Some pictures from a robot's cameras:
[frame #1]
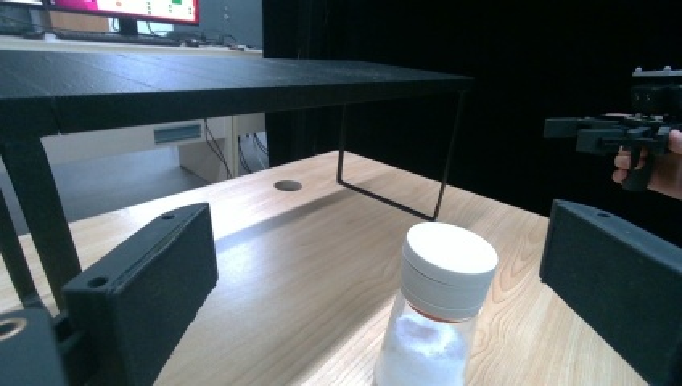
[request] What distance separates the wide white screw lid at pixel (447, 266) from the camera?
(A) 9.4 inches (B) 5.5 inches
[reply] A
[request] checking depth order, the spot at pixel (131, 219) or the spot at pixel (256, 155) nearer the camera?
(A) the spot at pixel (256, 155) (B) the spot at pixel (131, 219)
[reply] B
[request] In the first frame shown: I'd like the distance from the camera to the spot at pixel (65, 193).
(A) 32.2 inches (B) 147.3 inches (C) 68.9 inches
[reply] C
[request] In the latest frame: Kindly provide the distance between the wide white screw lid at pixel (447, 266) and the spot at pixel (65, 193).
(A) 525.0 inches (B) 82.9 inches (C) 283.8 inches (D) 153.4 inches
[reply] B
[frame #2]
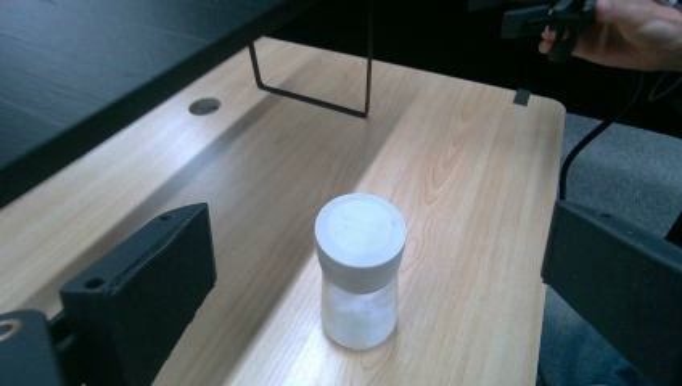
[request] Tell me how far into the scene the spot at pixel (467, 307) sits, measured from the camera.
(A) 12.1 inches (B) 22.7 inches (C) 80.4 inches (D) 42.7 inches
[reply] A
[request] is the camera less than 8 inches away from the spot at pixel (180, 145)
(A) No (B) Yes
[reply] A
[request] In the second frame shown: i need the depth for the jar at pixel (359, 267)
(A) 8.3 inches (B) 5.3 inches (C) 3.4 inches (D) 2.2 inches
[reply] A
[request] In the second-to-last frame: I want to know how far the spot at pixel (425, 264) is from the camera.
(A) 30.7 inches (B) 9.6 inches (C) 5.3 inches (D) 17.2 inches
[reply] B
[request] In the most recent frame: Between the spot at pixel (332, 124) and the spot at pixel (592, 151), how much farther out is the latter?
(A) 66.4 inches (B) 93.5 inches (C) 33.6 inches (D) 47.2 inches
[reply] C
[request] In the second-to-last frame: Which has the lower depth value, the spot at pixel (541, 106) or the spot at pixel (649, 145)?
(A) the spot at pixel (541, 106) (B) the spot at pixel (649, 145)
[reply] B
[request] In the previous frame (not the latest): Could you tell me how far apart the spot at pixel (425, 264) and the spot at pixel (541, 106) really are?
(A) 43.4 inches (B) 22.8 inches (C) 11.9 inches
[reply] A
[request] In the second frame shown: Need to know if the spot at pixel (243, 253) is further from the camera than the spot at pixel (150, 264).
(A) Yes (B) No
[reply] A
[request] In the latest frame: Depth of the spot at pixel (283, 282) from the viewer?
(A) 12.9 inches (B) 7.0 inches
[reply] A
